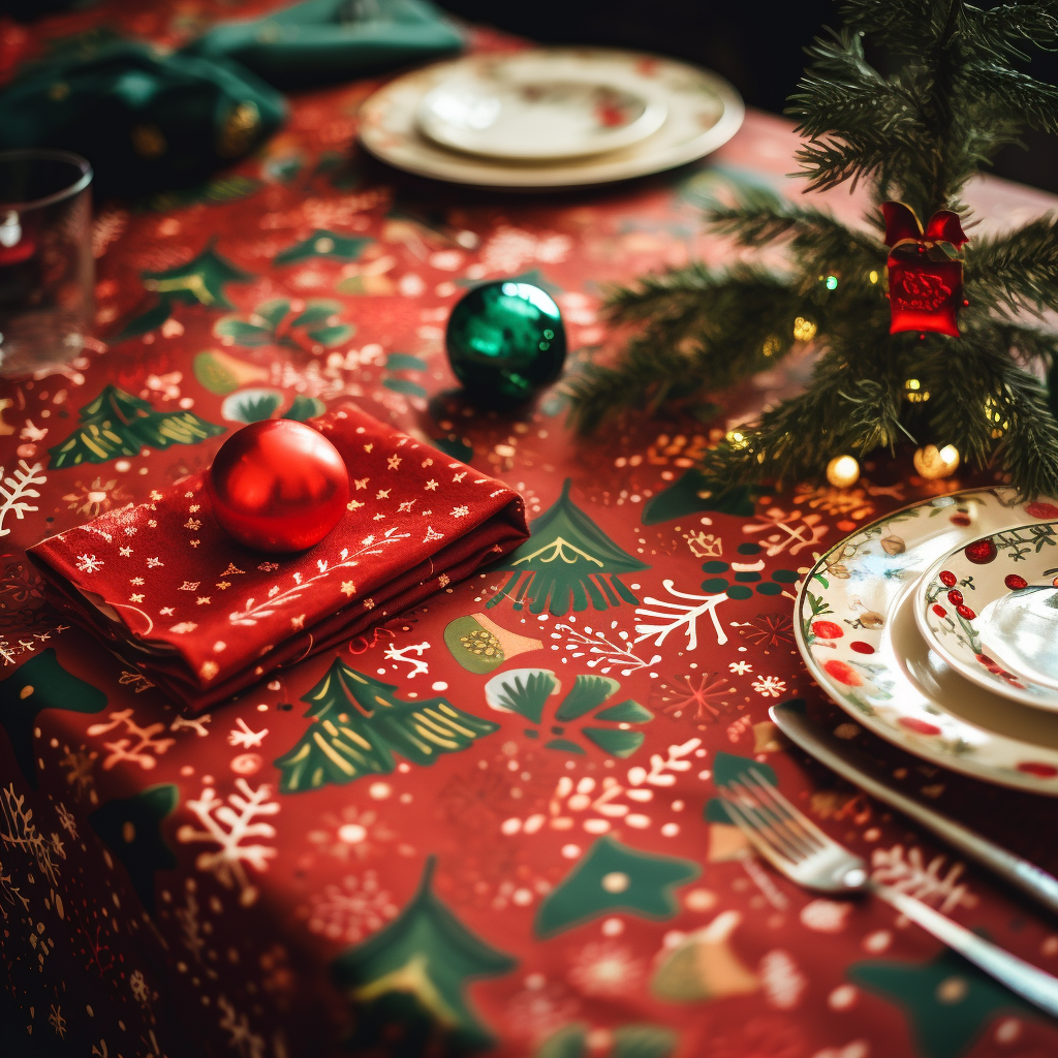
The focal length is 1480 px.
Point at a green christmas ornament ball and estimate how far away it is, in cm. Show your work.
Position in the image: (505, 342)
Edge pixels: (487, 406), (523, 282)
Size in pixels = sqrt((523 - 487)^2 + (406 - 282)^2) = 129 px
Physical size: about 6.4 cm
Depth = focal length * physical size / size in pixels = 1480 * 6.4 / 129 = 73.4 cm
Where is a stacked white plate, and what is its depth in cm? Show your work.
Position in the image: (550, 119)
Edge pixels: (360, 125), (744, 109)
Size in pixels = sqrt((744 - 360)^2 + (125 - 109)^2) = 384 px
Physical size: about 26.3 cm
Depth = focal length * physical size / size in pixels = 1480 * 26.3 / 384 = 101.4 cm
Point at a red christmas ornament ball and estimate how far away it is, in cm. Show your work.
Position in the image: (278, 486)
Edge pixels: (207, 478), (348, 493)
Size in pixels = sqrt((348 - 207)^2 + (493 - 478)^2) = 142 px
Physical size: about 5.9 cm
Depth = focal length * physical size / size in pixels = 1480 * 5.9 / 142 = 61.5 cm
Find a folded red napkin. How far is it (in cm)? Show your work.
Position in the image: (279, 597)
Edge pixels: (68, 614), (521, 499)
Size in pixels = sqrt((521 - 68)^2 + (614 - 499)^2) = 467 px
Physical size: about 19.4 cm
Depth = focal length * physical size / size in pixels = 1480 * 19.4 / 467 = 61.5 cm
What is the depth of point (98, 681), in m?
0.59
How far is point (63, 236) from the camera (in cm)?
80.5
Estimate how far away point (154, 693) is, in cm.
58.7
